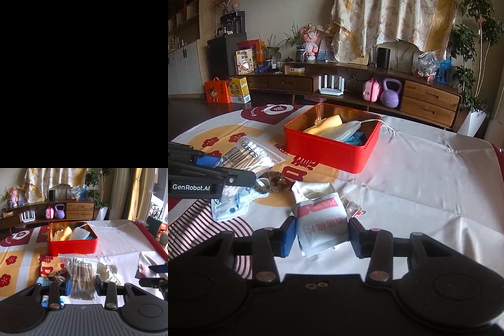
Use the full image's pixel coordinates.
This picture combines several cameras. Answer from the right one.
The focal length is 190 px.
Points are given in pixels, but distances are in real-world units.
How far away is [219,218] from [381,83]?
1.669 metres

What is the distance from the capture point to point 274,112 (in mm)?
603

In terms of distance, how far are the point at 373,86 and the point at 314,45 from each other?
80.2 cm

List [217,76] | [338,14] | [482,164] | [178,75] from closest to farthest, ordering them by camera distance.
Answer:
[482,164], [338,14], [217,76], [178,75]

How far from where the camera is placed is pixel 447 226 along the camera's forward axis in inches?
10.86

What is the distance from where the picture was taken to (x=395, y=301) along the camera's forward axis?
0.144 ft

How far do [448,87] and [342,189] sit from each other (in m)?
1.636

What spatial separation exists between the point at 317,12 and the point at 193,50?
6.321ft

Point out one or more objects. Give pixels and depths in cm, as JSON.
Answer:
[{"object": "white wipe sachet", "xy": [323, 223], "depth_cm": 13.1}, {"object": "face mask", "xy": [234, 207], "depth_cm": 27.6}]

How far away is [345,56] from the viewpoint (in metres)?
1.654

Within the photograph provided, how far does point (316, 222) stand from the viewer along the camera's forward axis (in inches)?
5.16

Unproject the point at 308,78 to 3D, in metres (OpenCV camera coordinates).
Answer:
(-0.252, -0.851, 1.682)

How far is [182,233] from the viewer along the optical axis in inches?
8.66

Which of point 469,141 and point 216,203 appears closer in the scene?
point 216,203

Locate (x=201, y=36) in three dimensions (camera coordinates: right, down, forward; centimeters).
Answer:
(-184.8, -192.2, 173.4)

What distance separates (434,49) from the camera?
129.3cm

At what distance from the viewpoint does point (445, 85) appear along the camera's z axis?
1473 mm

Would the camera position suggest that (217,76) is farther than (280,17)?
Yes
